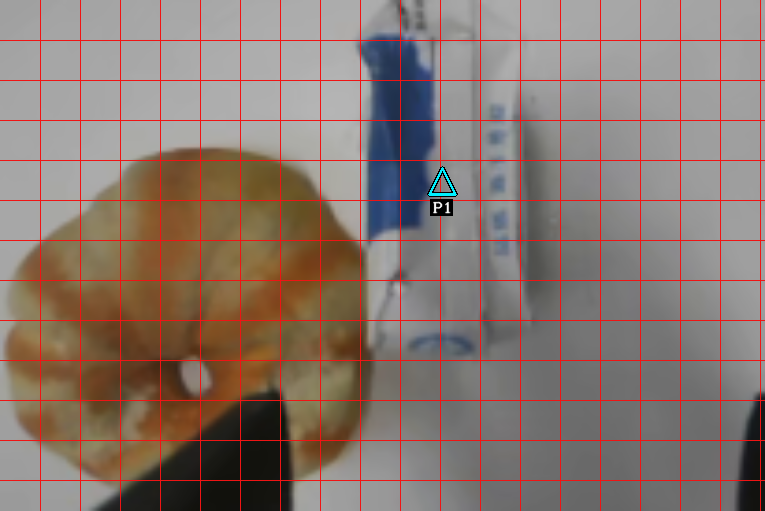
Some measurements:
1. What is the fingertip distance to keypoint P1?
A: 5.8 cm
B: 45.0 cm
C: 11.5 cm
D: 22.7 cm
A
